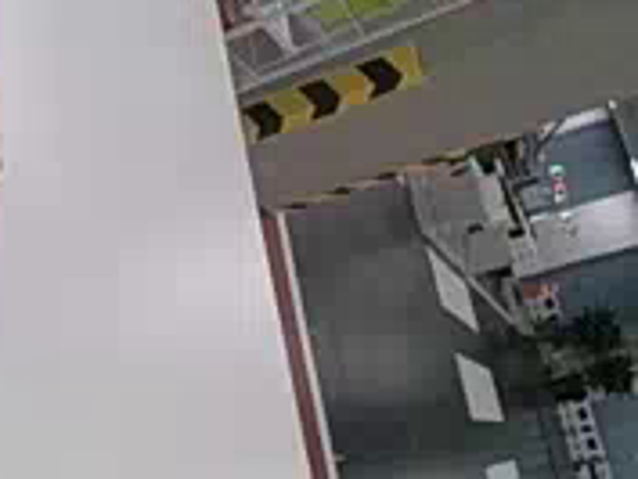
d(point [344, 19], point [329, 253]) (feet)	7.5
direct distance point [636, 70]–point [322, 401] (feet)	5.5
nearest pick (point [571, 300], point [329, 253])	point [329, 253]
